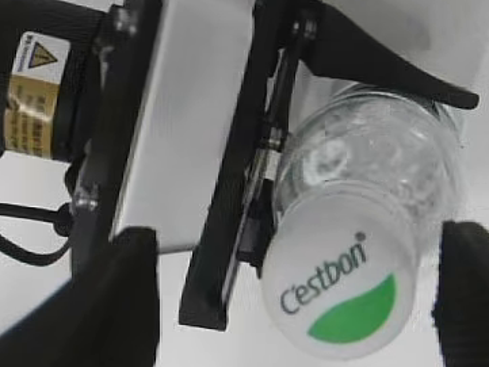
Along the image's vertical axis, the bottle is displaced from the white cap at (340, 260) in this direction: up.
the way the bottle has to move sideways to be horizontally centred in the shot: left.
